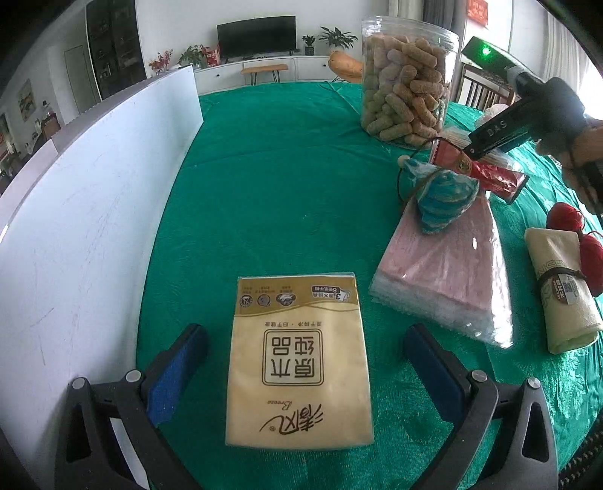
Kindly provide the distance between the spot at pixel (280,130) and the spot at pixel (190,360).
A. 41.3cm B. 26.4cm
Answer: B. 26.4cm
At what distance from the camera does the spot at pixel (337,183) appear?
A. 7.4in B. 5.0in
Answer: A. 7.4in
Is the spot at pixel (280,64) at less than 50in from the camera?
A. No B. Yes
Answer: A. No
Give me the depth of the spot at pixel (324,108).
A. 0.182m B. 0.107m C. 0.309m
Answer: C. 0.309m
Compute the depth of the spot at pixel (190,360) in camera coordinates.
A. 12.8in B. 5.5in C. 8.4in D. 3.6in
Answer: D. 3.6in
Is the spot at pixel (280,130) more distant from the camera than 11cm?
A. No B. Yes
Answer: B. Yes
